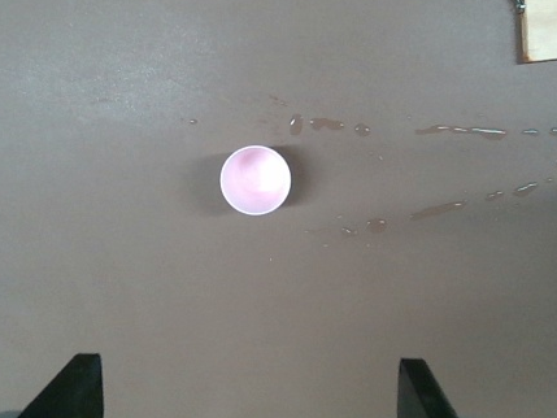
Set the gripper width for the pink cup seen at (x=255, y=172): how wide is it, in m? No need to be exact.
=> Close to 0.08 m.
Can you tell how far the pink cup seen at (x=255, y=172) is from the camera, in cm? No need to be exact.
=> About 62 cm.
